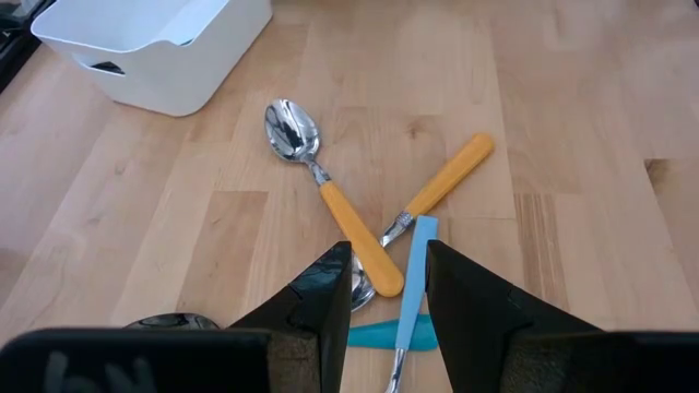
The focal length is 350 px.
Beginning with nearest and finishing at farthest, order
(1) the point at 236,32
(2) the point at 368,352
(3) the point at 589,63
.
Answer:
(2) the point at 368,352 < (3) the point at 589,63 < (1) the point at 236,32

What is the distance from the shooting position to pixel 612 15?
335 millimetres

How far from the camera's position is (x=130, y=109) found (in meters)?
0.356

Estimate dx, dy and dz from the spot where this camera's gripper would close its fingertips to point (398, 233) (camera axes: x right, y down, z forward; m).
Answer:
(0.021, 0.004, 0.135)

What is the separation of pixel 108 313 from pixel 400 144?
0.822 feet

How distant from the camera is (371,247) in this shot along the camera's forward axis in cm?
23.7

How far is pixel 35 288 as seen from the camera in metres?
0.267

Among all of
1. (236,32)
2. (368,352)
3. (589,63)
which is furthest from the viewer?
(236,32)

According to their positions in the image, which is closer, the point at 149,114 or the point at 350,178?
the point at 350,178

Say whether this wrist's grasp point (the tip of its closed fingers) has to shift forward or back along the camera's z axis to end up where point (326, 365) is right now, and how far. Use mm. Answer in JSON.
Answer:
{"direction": "back", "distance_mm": 42}

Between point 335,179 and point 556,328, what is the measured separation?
0.758 ft

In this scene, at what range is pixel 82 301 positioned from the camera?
0.256 metres

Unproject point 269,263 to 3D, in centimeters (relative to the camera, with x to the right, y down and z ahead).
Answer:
(-5.9, 4.6, 25.2)

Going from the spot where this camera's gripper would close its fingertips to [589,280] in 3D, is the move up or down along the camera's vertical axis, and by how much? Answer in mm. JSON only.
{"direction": "down", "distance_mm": 31}

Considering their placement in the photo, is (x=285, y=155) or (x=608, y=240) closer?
(x=608, y=240)

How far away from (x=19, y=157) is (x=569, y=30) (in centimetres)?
54.6

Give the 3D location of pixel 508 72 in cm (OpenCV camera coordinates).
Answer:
(14.0, -11.4, 31.5)

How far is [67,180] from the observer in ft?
1.046

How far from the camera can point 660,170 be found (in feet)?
0.816

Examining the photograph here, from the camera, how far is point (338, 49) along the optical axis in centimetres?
36.1

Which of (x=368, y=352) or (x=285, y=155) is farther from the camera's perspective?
(x=285, y=155)

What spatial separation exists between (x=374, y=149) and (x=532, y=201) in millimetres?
125

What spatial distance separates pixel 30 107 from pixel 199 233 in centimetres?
28.3

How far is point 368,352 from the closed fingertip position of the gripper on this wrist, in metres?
0.128

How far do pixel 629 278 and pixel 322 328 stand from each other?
0.235 m

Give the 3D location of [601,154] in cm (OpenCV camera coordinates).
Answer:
(18.6, -3.4, 26.2)

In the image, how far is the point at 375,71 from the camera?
338mm
